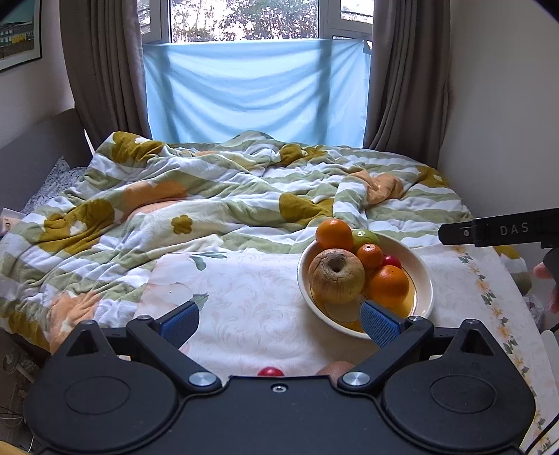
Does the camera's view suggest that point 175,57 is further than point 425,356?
Yes

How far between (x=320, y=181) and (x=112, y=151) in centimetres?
86.3

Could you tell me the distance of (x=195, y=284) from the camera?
364 millimetres

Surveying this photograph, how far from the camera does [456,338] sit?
0.074 metres

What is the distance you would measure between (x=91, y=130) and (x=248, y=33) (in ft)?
3.469

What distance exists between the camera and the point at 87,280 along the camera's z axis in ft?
1.941

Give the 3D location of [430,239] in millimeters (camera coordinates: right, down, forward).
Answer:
(426, -14, 647)

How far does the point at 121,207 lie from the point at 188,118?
83.3 cm

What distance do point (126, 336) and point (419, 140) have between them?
5.188ft

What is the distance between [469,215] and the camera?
790mm

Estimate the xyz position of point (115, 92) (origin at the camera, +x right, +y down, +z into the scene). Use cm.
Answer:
(-86.5, -80.5, 100.0)

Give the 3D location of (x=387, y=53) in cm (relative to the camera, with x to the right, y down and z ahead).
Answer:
(53.7, -94.6, 95.2)

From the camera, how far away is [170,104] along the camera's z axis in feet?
4.188

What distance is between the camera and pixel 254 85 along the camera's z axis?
1.244 metres

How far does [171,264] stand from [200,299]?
0.090 metres

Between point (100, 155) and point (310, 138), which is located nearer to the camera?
point (100, 155)

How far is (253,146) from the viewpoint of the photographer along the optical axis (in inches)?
44.70

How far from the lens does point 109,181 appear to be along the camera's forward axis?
0.855m

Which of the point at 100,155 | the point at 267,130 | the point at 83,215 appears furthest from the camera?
the point at 267,130

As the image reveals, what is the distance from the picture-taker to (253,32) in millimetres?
1057

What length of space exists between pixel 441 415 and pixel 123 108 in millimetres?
1580

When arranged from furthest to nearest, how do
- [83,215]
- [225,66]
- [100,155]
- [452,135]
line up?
[225,66] → [452,135] → [100,155] → [83,215]

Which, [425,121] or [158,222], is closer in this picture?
[158,222]
